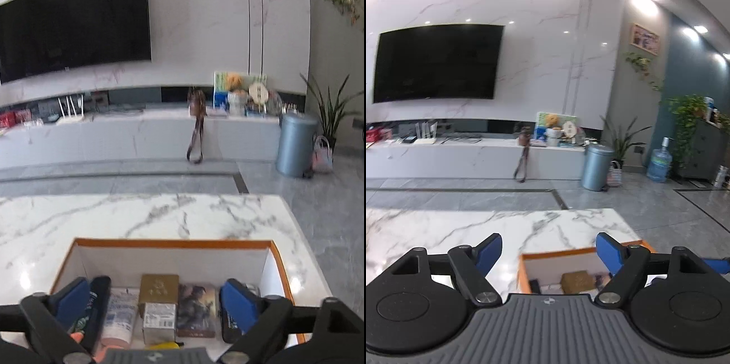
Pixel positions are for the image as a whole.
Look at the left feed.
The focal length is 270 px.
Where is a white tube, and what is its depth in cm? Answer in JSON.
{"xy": [121, 316], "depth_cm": 37.6}
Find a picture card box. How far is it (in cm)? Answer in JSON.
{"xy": [196, 309], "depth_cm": 38.0}
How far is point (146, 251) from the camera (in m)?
0.389
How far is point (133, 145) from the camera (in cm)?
181.0
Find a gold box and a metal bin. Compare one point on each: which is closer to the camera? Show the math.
Gold box: pixel (159, 287), depth ≈ 39.1 cm
Metal bin: pixel (295, 146), depth ≈ 149.9 cm
Comparison: 39.1 < 149.9
Closer: gold box
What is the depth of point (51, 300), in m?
0.092
